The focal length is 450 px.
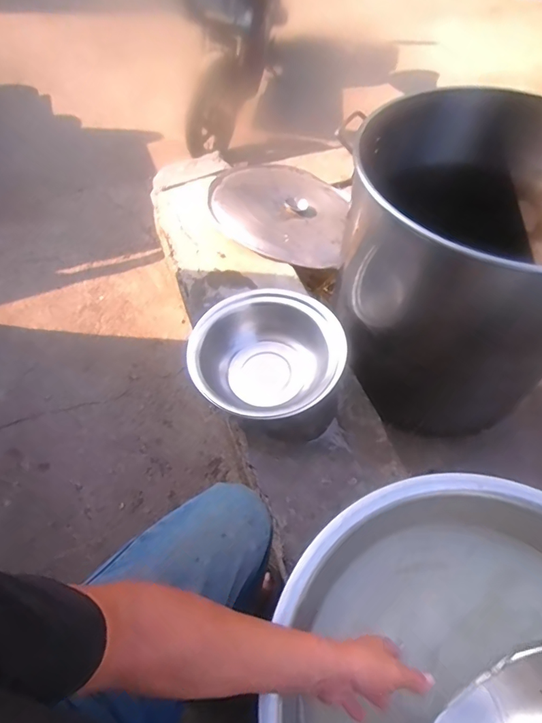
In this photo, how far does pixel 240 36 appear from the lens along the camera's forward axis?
152.8 cm

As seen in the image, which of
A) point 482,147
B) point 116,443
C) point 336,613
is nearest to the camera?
point 336,613

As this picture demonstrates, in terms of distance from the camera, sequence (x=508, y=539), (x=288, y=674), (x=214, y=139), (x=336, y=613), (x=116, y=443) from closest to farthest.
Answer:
1. (x=288, y=674)
2. (x=336, y=613)
3. (x=508, y=539)
4. (x=116, y=443)
5. (x=214, y=139)

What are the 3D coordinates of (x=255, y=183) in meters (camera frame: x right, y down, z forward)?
(-0.042, -0.493, 1.234)

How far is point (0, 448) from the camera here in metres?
1.124

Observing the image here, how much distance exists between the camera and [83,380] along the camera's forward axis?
3.978ft

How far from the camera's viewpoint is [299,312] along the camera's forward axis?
0.853 meters

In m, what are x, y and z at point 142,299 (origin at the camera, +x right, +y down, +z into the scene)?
(-0.404, -0.196, 1.403)

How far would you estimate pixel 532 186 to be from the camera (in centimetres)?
90.5

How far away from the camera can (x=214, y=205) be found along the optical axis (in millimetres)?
1161

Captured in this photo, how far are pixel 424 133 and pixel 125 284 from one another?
1.007 m

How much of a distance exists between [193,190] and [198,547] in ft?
3.242

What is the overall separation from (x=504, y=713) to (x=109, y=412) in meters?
0.990

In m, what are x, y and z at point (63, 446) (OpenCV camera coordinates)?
(-0.513, 0.210, 1.103)

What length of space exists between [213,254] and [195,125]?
84.7 cm

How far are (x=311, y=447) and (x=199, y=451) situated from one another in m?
0.385

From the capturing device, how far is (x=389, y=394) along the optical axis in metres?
0.869

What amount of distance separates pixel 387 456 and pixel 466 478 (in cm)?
18.5

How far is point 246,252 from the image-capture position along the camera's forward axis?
3.476 ft

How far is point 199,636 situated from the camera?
385mm

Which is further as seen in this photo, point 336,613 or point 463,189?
point 463,189

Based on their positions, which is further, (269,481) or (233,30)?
(233,30)

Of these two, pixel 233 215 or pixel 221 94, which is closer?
pixel 233 215
